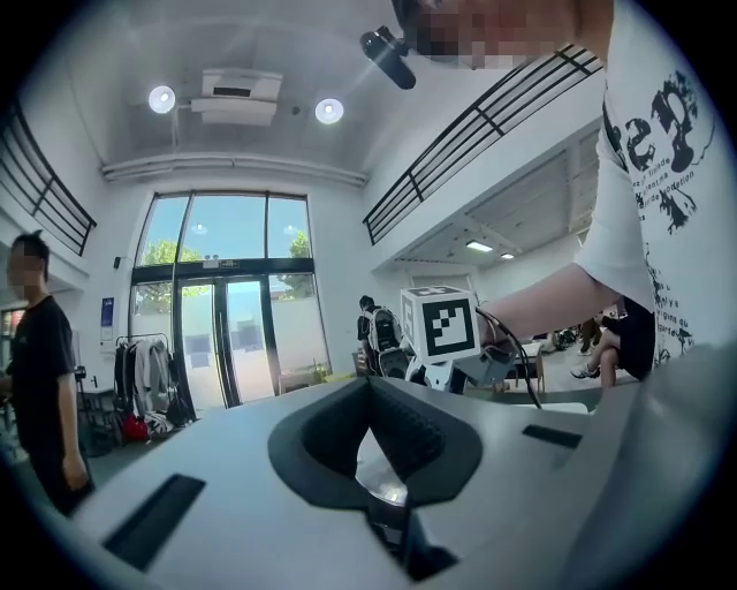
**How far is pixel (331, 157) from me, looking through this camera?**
The camera sees pixel (331, 157) at a depth of 4.05 m.

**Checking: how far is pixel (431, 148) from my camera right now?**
Relative to the camera, pixel (431, 148) sits at a depth of 2.61 m.

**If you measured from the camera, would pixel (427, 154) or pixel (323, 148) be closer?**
In the depth comparison of pixel (427, 154) and pixel (323, 148), the closer one is pixel (427, 154).

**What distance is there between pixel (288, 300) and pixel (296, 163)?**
A straight line from pixel (288, 300) to pixel (296, 163) would be 3.21 m long.

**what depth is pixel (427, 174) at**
Pixel (427, 174) is at a depth of 2.82 m.

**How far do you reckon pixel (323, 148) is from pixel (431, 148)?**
From pixel (323, 148) to pixel (431, 148) it is 2.88 m.

